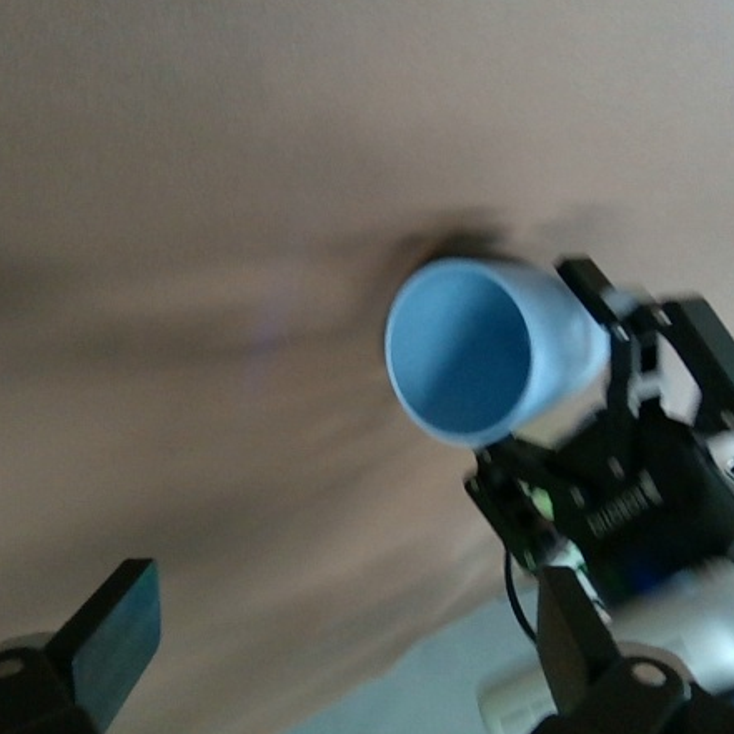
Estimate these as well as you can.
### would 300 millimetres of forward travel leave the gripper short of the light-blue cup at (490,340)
No.

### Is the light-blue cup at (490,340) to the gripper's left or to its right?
Right.

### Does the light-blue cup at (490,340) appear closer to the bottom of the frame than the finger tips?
No.

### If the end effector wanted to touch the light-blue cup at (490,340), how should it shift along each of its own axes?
62 millimetres right, then 56 millimetres up, then 173 millimetres forward.

